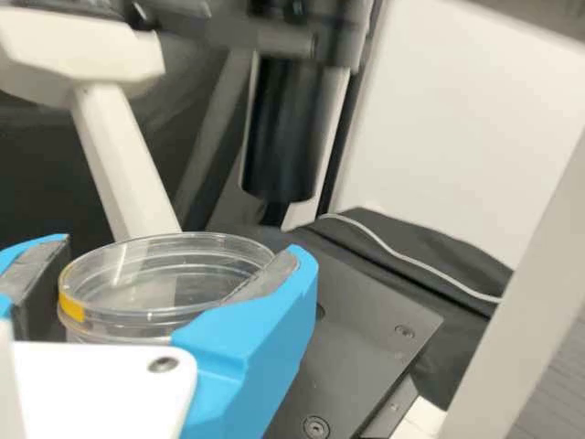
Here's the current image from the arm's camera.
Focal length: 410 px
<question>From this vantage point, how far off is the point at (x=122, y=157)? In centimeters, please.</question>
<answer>about 29.5 cm</answer>
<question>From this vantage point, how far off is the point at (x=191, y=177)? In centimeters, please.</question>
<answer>about 98.1 cm</answer>
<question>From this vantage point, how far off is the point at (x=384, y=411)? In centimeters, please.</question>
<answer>about 21.5 cm</answer>
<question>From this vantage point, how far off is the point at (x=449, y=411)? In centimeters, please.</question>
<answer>about 17.6 cm</answer>
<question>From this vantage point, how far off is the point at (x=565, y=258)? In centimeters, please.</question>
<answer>about 13.9 cm</answer>
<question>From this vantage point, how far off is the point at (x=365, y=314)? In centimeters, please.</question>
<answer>about 27.3 cm</answer>
